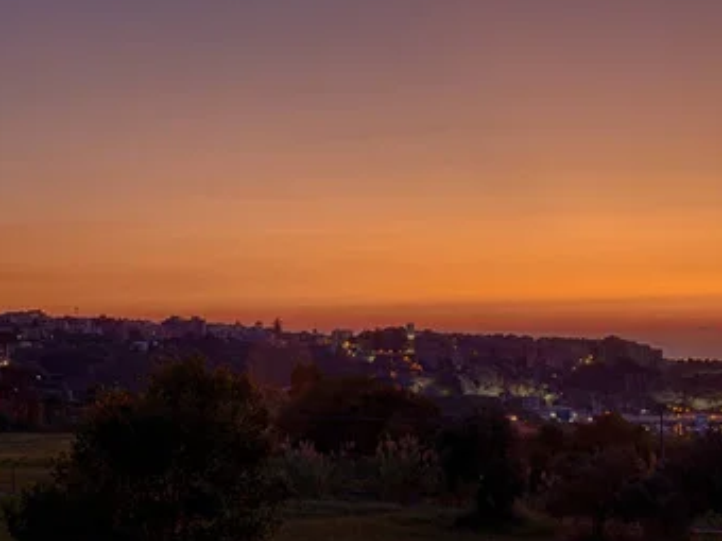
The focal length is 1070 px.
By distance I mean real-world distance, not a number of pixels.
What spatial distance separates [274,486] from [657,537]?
57.1ft

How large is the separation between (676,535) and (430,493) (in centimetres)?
1729

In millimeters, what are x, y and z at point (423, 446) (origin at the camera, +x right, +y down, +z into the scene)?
(2886, 8180, 50295)

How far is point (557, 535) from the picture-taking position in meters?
33.6

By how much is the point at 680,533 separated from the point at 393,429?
29.6 m

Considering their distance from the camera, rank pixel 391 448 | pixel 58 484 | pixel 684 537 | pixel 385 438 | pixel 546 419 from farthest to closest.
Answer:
pixel 546 419, pixel 385 438, pixel 391 448, pixel 684 537, pixel 58 484

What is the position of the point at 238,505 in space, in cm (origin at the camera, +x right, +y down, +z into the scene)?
(-175, 338, 1546)

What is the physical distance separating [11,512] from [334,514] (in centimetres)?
2449

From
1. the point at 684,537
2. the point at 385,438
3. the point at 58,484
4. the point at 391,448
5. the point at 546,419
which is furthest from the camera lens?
the point at 546,419

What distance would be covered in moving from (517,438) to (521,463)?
216 centimetres

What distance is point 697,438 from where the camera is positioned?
29350mm

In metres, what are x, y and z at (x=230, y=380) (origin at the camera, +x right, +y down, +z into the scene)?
(-1.95, 1.65, 15.98)

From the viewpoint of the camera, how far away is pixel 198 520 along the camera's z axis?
1529cm

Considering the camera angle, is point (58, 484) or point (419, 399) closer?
point (58, 484)

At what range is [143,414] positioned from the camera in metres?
15.1

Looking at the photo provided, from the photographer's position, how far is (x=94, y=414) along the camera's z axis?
608 inches

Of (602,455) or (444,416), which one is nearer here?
(602,455)

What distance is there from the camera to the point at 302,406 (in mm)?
62354

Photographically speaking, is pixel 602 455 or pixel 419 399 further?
pixel 419 399

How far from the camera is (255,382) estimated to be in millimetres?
16500

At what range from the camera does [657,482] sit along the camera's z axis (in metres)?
28.9

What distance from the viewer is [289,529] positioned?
106ft

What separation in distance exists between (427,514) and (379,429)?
21.2 meters
